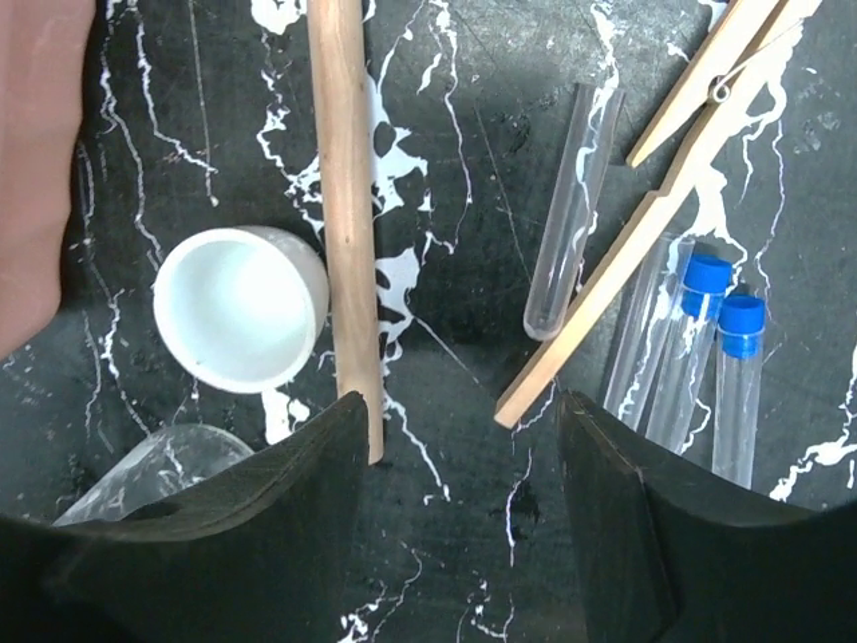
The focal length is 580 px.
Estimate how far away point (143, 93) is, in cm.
17.1
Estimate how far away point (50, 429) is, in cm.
21.9
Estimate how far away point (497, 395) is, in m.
0.20
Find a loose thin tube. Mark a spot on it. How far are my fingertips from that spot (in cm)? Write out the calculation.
Where the fingertips would meet: pixel (439, 396), depth ≈ 14.9 cm
Loose thin tube: pixel (571, 215), depth ≈ 17.6 cm
Forward = object depth - fingertip depth = 17.6 - 14.9 = 2.7 cm
Right of the fingertips ≈ 3.9 cm
Down from the fingertips ≈ -5.2 cm
Straight-line distance = sqrt(forward^2 + right^2 + down^2) = sqrt(2.7^2 + 3.9^2 + (-5.2)^2) = 7.0 cm
